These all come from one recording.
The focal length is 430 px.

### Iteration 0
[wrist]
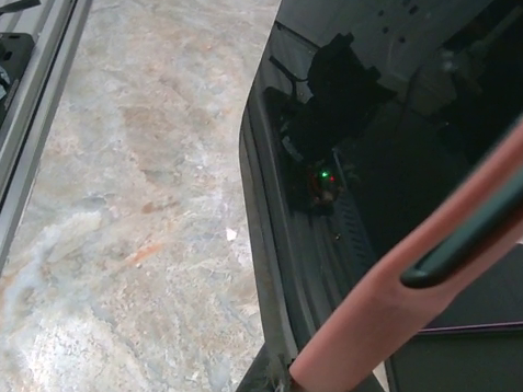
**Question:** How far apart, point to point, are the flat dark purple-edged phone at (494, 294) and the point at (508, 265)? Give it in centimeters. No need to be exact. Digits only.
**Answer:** 3

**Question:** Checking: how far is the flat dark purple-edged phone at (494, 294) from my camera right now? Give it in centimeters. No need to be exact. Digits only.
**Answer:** 31

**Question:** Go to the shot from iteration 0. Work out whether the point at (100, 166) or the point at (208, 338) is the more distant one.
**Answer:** point at (100, 166)

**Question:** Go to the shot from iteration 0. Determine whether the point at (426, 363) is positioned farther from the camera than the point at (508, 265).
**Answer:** No.


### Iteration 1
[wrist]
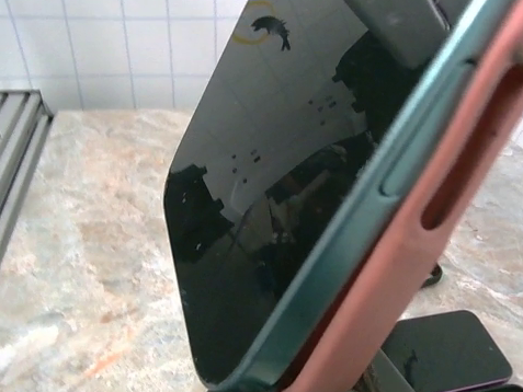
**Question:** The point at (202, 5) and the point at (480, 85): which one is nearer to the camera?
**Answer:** point at (480, 85)

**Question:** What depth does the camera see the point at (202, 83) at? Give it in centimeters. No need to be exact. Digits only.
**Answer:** 74


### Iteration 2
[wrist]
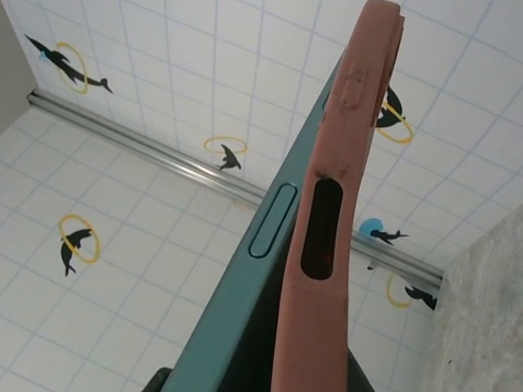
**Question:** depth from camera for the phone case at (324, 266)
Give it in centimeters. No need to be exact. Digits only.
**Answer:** 7

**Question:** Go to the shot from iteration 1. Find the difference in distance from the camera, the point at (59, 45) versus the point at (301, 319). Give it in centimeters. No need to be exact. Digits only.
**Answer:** 60


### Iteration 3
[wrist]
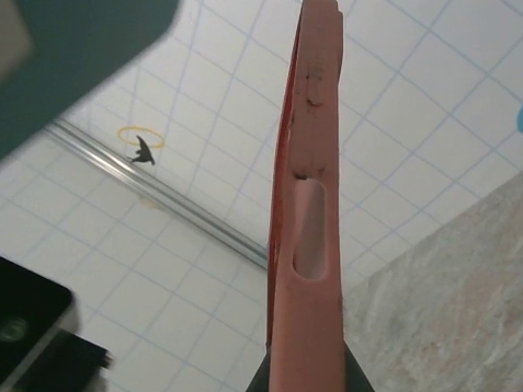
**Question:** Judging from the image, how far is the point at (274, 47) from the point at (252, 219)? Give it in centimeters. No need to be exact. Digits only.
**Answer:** 37

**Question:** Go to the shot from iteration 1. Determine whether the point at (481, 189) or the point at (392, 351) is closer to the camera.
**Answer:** point at (392, 351)


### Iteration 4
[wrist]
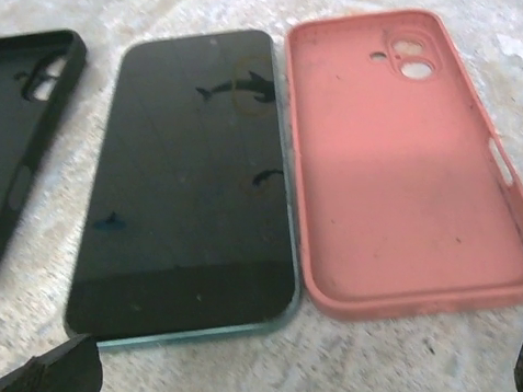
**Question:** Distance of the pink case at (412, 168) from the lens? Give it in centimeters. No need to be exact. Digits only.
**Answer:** 16

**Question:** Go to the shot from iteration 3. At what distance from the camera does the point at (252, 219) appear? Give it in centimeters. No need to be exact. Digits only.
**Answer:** 83

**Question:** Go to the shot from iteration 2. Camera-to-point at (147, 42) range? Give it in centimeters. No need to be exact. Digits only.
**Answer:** 71

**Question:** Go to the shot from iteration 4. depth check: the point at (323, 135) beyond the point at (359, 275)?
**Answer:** Yes.

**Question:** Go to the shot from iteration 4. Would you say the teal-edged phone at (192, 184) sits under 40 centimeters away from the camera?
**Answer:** Yes.

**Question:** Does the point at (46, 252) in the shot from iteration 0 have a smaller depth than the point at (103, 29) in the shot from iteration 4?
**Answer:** No.

